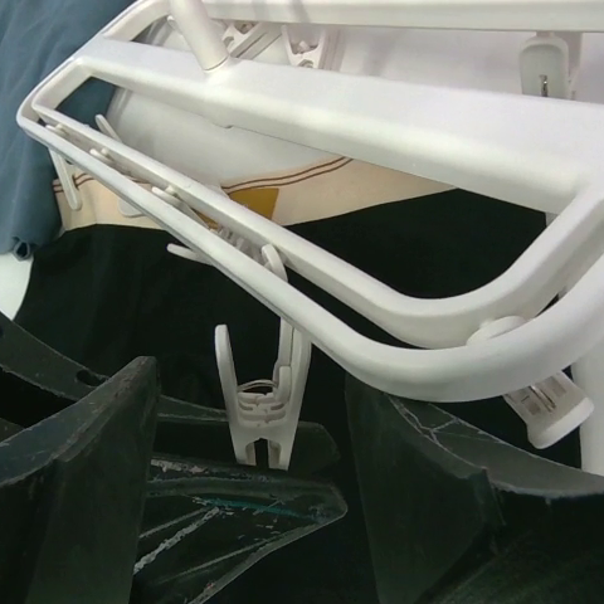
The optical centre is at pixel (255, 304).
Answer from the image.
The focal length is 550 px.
from the fingertips to the white clip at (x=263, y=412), what's the x, y, z offset in centimeters? axes are x right, y down, z forward. (0.4, 1.3, 0.2)
